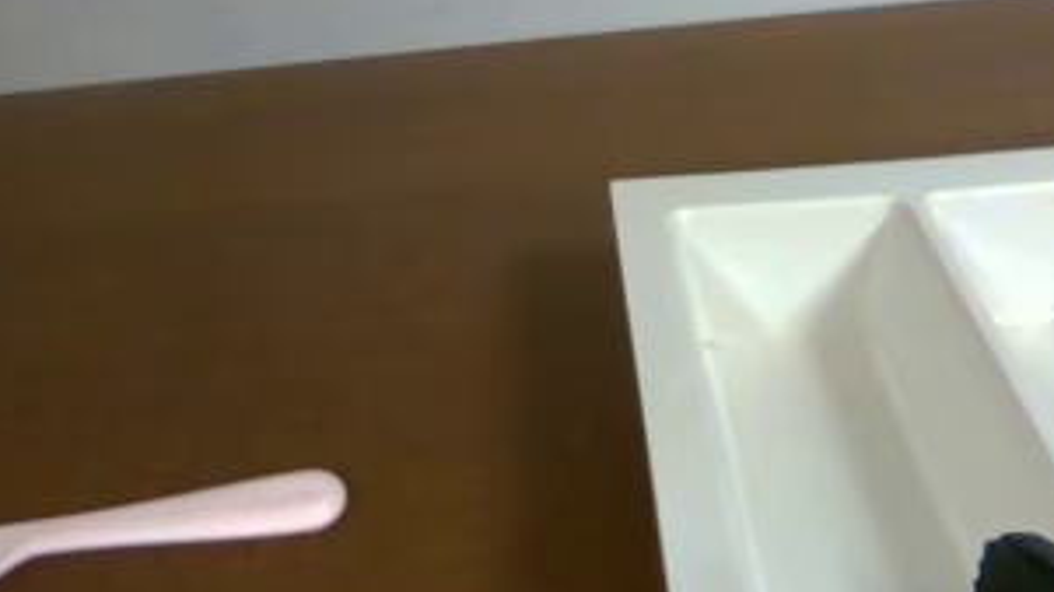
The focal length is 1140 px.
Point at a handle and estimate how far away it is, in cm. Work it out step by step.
Location: (281, 506)
Opposite edges: (27, 541), (346, 495)
Apparent size = sqrt((346 - 27)^2 + (541 - 495)^2) = 322 px
True size: about 9.4 cm
Distance from the camera = focal length * true size / apparent size = 1140 * 9.4 / 322 = 33.3 cm
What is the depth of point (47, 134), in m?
0.57
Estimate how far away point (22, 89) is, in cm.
62.3
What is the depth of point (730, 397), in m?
0.35
